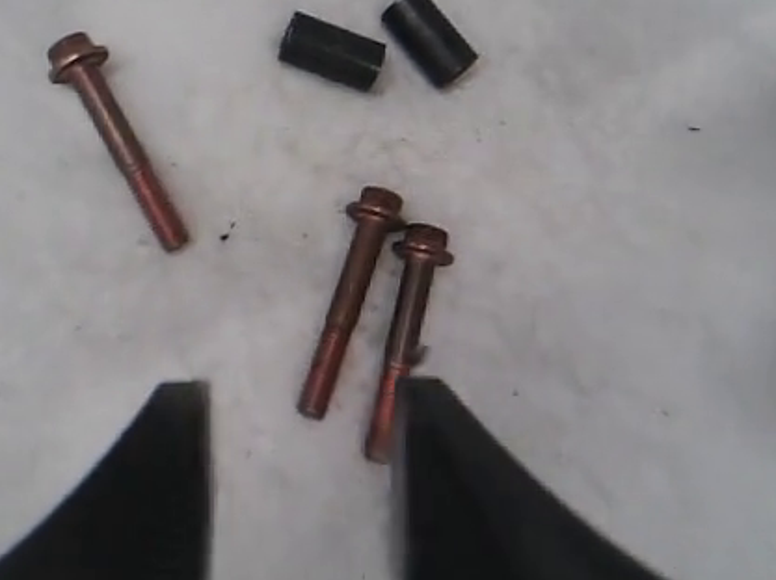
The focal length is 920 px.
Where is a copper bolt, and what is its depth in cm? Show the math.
Pixel: (374, 212)
Edge pixels: (297, 403), (387, 190)
Apparent span = sqrt((387 - 297)^2 + (403 - 190)^2) = 231 px
Physical span ≈ 7.3 cm
Distance = focal length * physical span / apparent span = 920 * 7.3 / 231 = 29.1 cm
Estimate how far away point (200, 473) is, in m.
0.105
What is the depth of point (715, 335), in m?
0.324
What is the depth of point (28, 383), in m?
0.262
